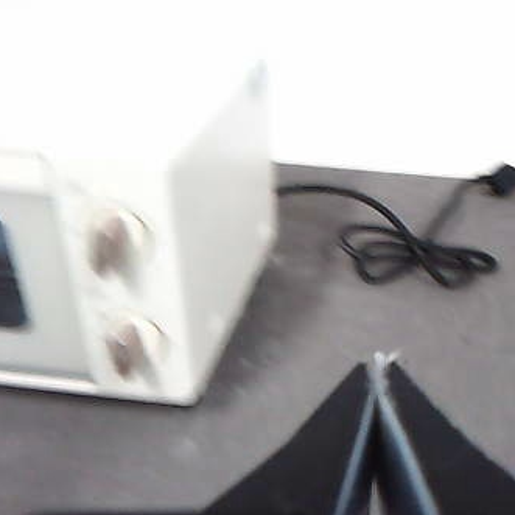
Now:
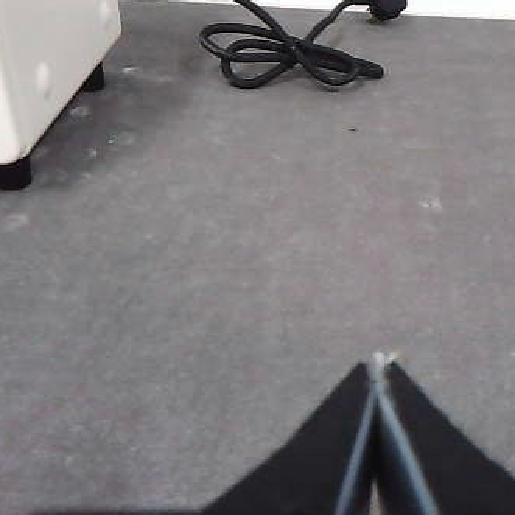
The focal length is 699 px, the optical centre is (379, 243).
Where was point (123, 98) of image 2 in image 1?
[271, 296]
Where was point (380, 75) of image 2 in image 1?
[493, 268]
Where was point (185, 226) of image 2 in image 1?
hidden
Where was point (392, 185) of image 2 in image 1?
[497, 418]
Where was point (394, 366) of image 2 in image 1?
on the gripper
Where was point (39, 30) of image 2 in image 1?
[215, 286]
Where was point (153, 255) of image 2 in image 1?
hidden
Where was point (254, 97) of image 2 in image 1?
[380, 295]
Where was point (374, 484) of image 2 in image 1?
on the gripper
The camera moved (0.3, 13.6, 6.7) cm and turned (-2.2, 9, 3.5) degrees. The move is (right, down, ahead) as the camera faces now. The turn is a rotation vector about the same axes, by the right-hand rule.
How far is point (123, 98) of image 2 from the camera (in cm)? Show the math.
Same point in image 1: (271, 296)
Lens distortion: small
With the camera's turn undone = (271, 296) rotated by (2.2, -9, -3.5) degrees = (158, 281)
Shift in y = 281 − 98 = 183 px
Pixels from centre = 281 − 243 = 38 px
Depth = (focal length × move down − pixels from centre × move ahead) / shift = (699 × 13.6 − 38 × 6.7) / 183 = (9506.4 − 254.6) / 183 = 9251.8 / 183 = 50.6 cm
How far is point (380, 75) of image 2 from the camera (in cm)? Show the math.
Same point in image 1: (493, 268)
Lens distortion: small
With the camera's turn undone = (493, 268) rotated by (2.2, -9, -3.5) degrees = (383, 237)
Shift in y = 237 − 75 = 162 px
Pixels from centre = 237 − 243 = -6 px
Depth = (focal length × move down − pixels from centre × move ahead) / shift = (699 × 13.6 − (-6) × 6.7) / 162 = (9506.4 − (-40.2)) / 162 = 9546.6 / 162 = 58.9 cm
